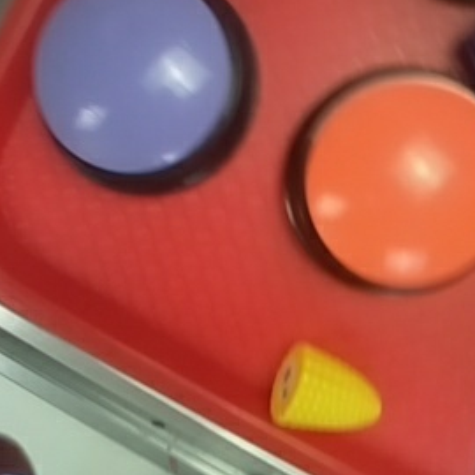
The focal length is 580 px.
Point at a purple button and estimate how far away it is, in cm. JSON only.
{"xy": [138, 73], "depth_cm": 20.3}
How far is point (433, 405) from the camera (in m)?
0.238
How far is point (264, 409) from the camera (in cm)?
23.7
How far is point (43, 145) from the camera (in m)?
0.240
